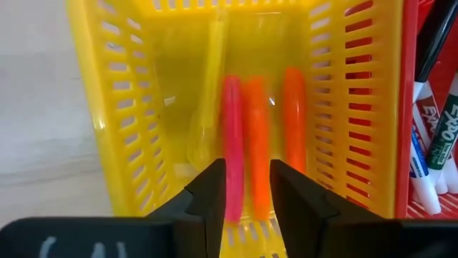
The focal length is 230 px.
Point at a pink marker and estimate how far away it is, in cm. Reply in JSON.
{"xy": [230, 143], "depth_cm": 12.7}
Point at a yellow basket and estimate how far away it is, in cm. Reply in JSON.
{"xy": [107, 122], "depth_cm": 7.6}
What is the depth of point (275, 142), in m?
0.141
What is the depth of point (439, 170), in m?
0.143
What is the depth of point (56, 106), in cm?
12.2
